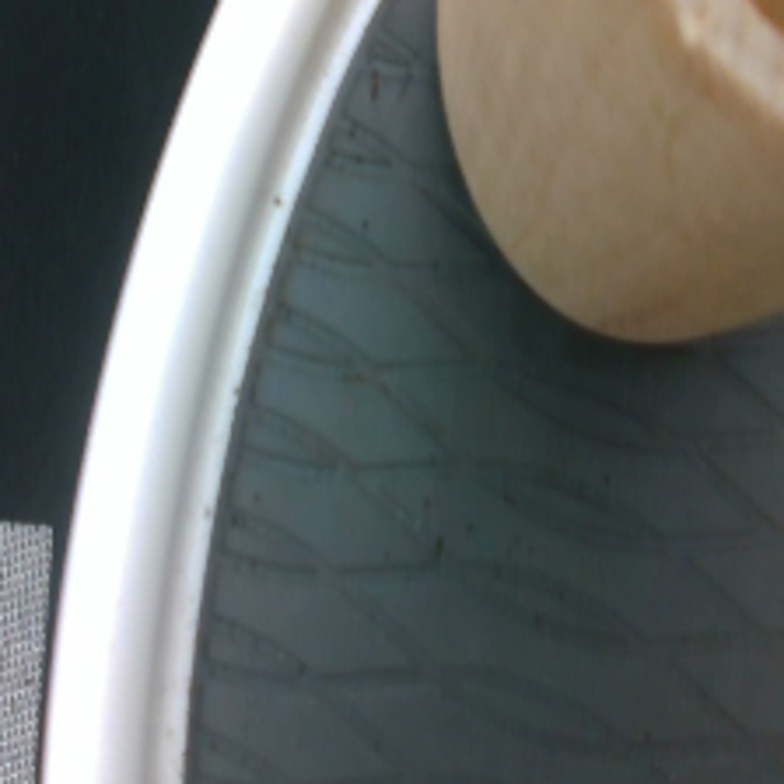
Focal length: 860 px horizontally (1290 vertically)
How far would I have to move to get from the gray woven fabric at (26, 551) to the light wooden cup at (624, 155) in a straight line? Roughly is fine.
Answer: roughly 27 cm
